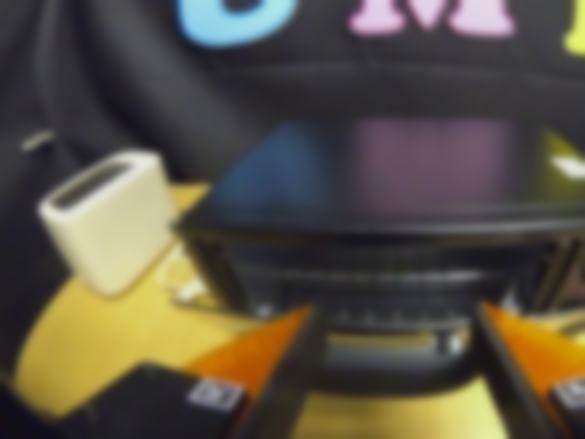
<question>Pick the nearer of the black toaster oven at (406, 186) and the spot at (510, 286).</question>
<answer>The black toaster oven at (406, 186)</answer>
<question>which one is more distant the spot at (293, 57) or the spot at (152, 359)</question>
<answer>The spot at (293, 57)</answer>
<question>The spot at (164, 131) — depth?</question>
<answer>Around 714 mm</answer>
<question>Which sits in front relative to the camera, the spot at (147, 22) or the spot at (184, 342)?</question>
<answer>The spot at (184, 342)</answer>
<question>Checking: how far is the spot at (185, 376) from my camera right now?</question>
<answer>Around 86 mm</answer>
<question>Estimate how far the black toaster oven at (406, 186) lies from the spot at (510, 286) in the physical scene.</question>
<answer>Around 170 mm</answer>
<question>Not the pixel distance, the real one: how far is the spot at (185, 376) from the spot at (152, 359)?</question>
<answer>Around 309 mm</answer>
